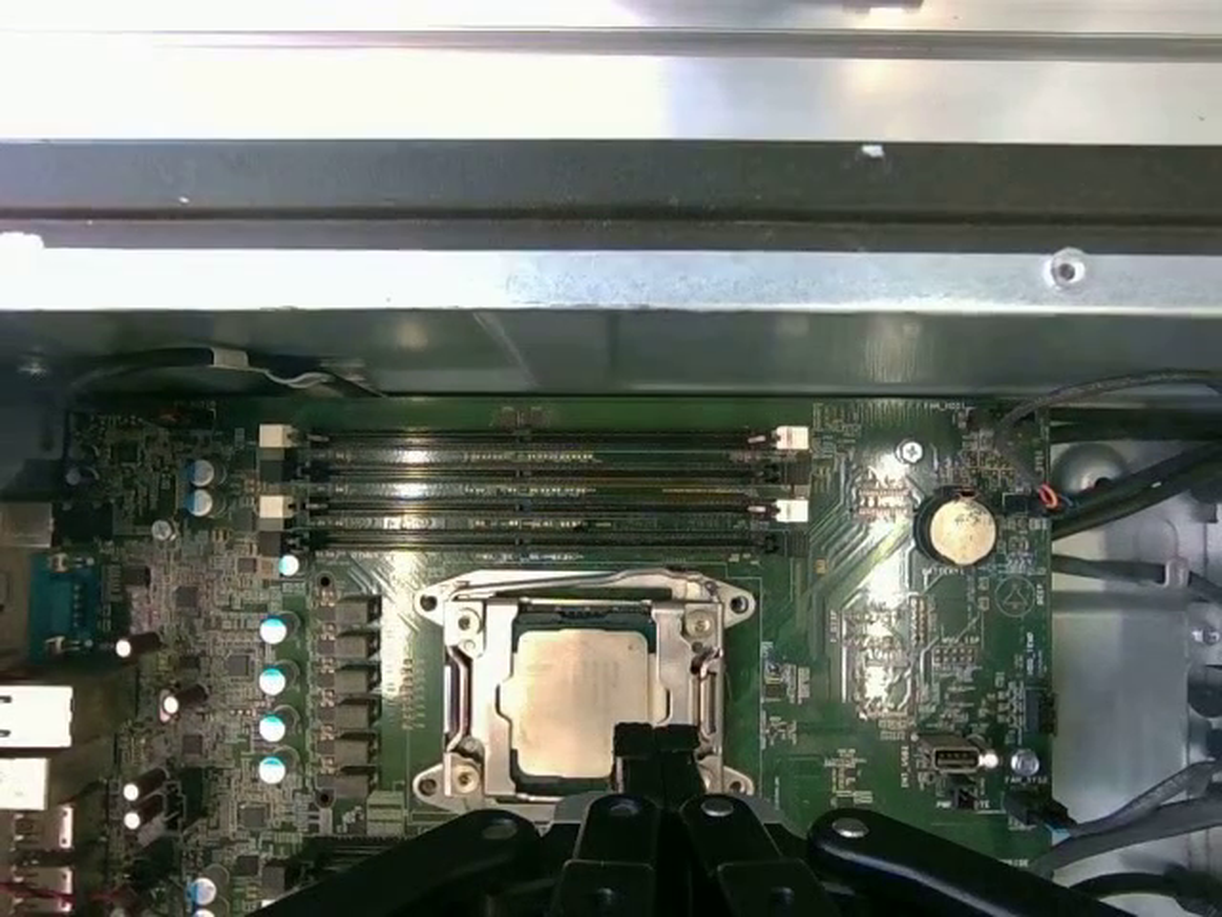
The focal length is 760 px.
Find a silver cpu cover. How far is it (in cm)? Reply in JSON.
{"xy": [558, 654], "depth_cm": 22.2}
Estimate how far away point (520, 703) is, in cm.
22.3
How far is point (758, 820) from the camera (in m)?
0.113
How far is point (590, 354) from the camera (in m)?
0.174
